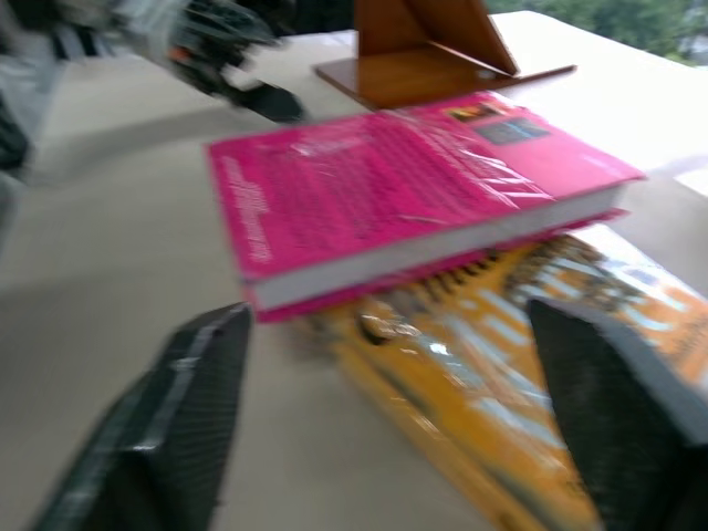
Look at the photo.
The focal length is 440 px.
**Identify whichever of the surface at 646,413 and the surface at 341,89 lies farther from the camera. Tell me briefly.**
The surface at 341,89.

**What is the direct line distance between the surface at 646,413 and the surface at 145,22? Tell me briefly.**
Around 396 millimeters, point to point.

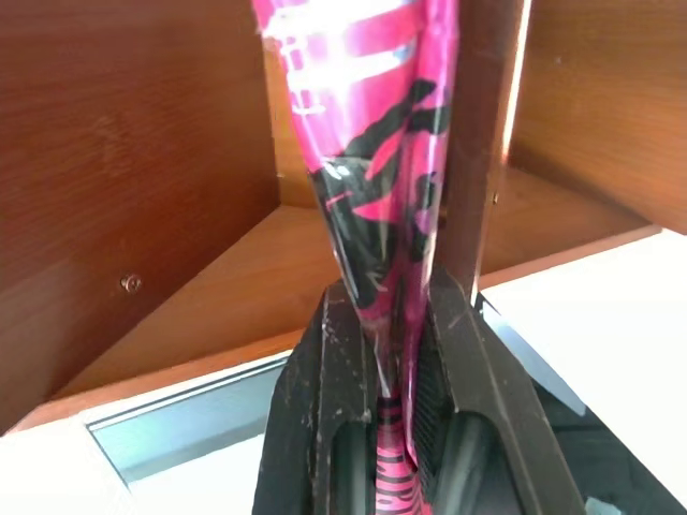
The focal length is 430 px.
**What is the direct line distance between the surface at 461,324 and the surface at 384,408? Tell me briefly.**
Around 19 millimeters, point to point.

